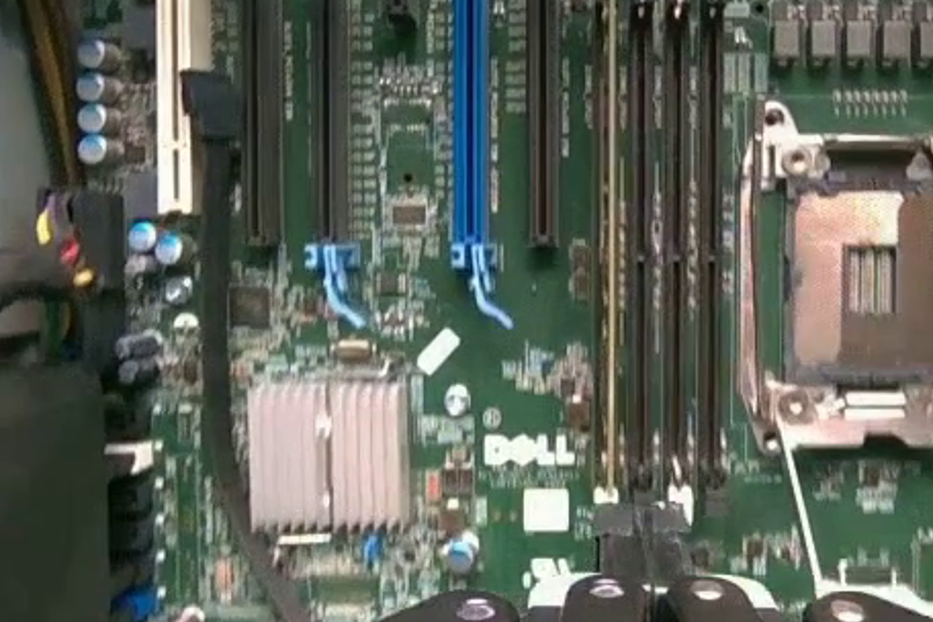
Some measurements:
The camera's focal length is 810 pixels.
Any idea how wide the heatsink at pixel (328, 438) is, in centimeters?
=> About 4.5 cm, judging by the image.
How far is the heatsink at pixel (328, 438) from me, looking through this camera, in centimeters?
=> It's 23.2 cm away.
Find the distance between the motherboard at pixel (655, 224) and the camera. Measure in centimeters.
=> The motherboard at pixel (655, 224) sits about 23.6 cm away.
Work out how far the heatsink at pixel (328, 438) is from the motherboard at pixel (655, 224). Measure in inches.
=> It comes to 4.5 in.
